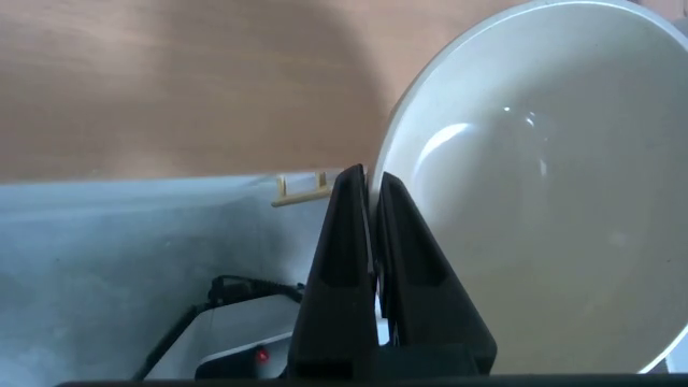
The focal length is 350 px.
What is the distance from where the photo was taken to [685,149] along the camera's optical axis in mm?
155

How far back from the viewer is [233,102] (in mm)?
163

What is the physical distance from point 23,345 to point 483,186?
94.6 centimetres

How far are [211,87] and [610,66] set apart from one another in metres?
0.179

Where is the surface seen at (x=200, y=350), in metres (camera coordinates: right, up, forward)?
(-0.271, -0.293, 0.660)

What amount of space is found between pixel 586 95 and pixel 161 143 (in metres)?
0.196

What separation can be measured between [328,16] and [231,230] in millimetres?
808

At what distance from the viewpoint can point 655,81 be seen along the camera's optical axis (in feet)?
0.492

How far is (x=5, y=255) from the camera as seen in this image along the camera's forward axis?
68.8 cm

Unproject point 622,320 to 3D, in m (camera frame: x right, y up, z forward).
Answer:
(0.131, -0.058, 0.162)

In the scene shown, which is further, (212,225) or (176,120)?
(212,225)

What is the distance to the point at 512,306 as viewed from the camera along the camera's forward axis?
0.578 feet

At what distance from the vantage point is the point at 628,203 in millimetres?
173

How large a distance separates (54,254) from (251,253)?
1.399ft

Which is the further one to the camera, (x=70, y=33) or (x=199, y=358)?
(x=199, y=358)

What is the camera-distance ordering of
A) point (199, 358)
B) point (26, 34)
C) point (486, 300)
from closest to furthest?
point (26, 34), point (486, 300), point (199, 358)

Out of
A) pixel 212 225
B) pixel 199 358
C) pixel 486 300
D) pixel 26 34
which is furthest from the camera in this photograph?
pixel 212 225

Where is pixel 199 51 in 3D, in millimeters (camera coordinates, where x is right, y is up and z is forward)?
(-65, 66, 158)

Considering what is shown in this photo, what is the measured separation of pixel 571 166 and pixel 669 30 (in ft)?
0.226

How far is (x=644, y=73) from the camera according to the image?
0.493 ft

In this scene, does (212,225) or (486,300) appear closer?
(486,300)

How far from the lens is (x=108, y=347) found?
781mm

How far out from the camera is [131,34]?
144mm
